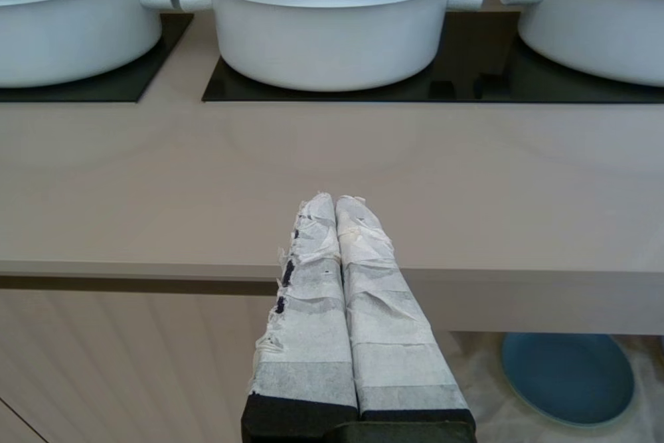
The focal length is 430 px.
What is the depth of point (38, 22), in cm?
47.5
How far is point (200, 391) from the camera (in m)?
0.426
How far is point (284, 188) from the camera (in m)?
0.380
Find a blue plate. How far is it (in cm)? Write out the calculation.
Pixel: (567, 369)
Edge pixels: (508, 378), (633, 381)
Apparent size = √((633 - 508)² + (381 - 378)²) = 125 px
Physical size ≈ 18.2 cm
Distance from the camera = focal length · physical size / apparent size = 430 · 18.2 / 125 = 62.6 cm
